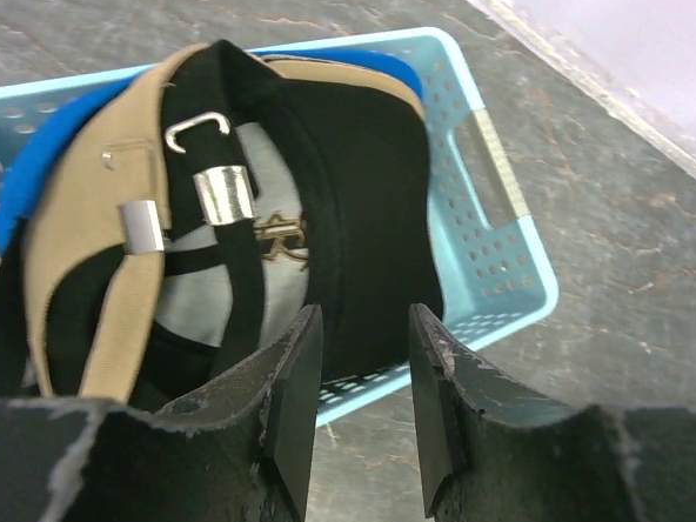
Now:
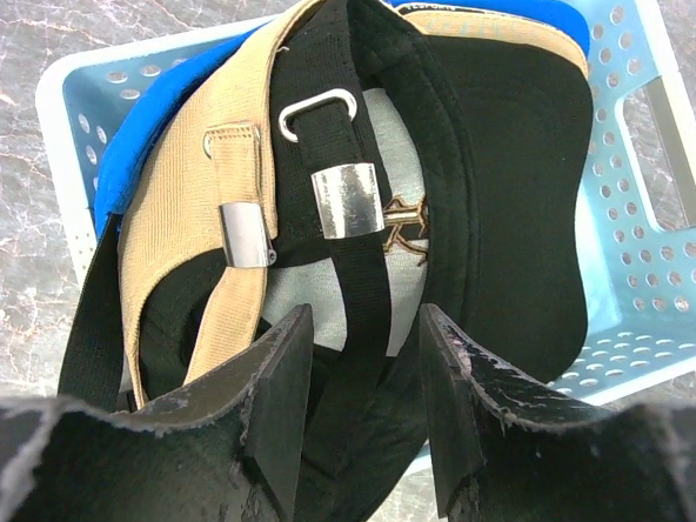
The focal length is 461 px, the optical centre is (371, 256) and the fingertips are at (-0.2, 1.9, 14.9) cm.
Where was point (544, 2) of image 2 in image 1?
[381, 57]
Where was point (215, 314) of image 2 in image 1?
[117, 292]
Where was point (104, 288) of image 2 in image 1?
[8, 287]
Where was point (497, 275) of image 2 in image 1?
[366, 272]
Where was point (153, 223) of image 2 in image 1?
[57, 227]
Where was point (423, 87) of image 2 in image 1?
[289, 119]
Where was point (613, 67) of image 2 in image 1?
[442, 106]
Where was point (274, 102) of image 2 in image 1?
[163, 123]
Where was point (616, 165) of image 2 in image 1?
[455, 181]
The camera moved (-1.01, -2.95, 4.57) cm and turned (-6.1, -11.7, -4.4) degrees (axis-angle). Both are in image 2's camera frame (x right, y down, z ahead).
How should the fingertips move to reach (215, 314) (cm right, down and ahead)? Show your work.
In image 1: (117, 292)
Lens distortion: small
With the camera's turn undone = (117, 292) rotated by (6.1, 11.7, 4.4) degrees = (229, 227)
Disparity in y = 227 − 314 = -87 px
Pixels from centre = 227 − 256 = -29 px
Depth = (focal length × move down − pixels from centre × move ahead) ÷ disparity = (461 × (-2.95) − (-29) × 4.57) ÷ (-87) = (-1359.95 − (-132.53)) ÷ (-87) = -1227.42 ÷ (-87) = 14.1 cm
Right of the camera = (x − centre x) × depth ÷ focal length = (215 − 371) × 14.1 ÷ 461 = -4.8 cm
Down from the camera = (y − centre y) × depth ÷ focal length = (314 − 256) × 14.1 ÷ 461 = 1.8 cm
Offset = (right, down, depth) − fingertips = (-4.8, 1.8, 14.1) − (-0.2, 1.9, 14.9) = (-4.6, -0.1, -0.8) cm
Would closing now pinch that exact spot? maybe
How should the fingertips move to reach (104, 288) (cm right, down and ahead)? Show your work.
In image 1: (8, 287)
Lens distortion: small
With the camera's turn undone = (8, 287) rotated by (6.1, 11.7, 4.4) degrees = (141, 216)
Disparity in y = 216 − 288 = -72 px
Pixels from centre = 216 − 256 = -40 px
Depth = (focal length × move down − pixels from centre × move ahead) ÷ disparity = (461 × (-2.95) − (-40) × 4.57) ÷ (-72) = (-1359.95 − (-182.8)) ÷ (-72) = -1177.15 ÷ (-72) = 16.3 cm
Right of the camera = (x − centre x) × depth ÷ focal length = (104 − 371) × 16.3 ÷ 461 = -9.4 cm
Down from the camera = (y − centre y) × depth ÷ focal length = (288 − 256) × 16.3 ÷ 461 = 1.1 cm
Offset = (right, down, depth) − fingertips = (-9.4, 1.1, 16.3) − (-0.2, 1.9, 14.9) = (-9.2, -0.8, 1.4) cm
Would closing now pinch that exact spot? no
